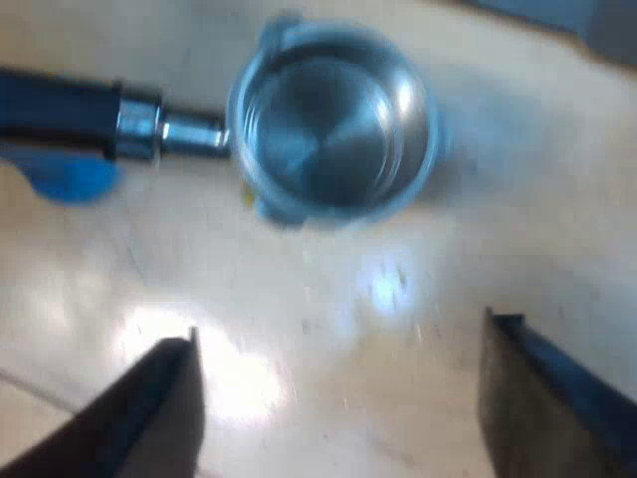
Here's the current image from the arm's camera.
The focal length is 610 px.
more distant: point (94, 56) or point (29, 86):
point (94, 56)
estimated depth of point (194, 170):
11.8 inches
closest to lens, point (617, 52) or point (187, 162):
point (617, 52)
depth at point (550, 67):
10.8 inches
